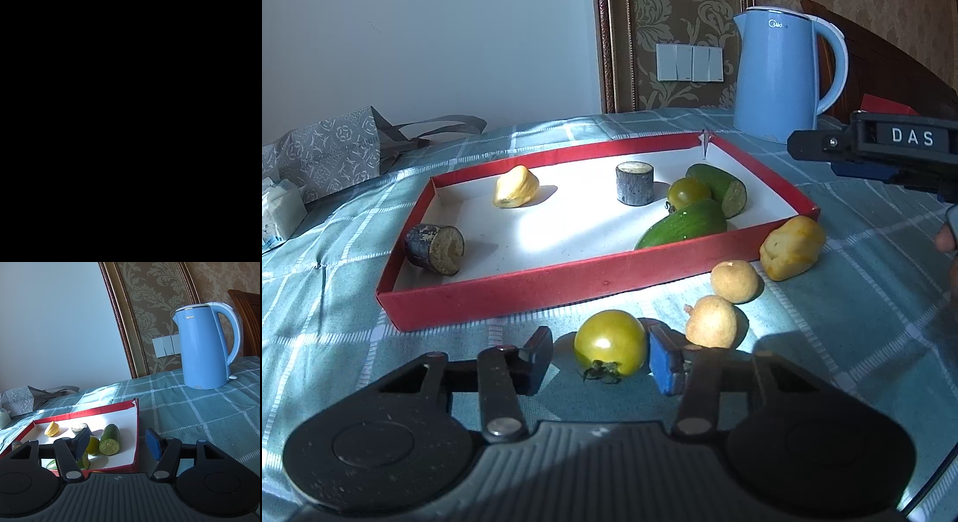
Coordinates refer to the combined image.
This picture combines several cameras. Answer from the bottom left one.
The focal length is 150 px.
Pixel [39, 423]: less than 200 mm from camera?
no
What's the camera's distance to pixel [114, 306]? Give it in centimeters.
Estimated at 58.6 cm.
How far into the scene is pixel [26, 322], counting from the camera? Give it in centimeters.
That's 70.2 cm.
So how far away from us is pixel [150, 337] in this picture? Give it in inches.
It's about 25.2 in away.
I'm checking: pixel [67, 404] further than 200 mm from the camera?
yes
